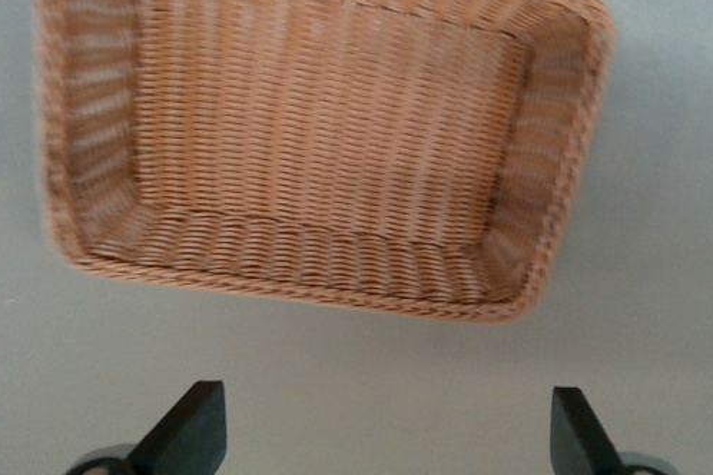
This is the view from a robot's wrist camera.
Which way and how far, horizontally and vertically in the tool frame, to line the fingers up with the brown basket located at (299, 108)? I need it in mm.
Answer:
80 millimeters to the left, 112 millimeters up
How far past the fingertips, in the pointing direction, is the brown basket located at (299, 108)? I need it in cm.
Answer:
25.0 centimeters
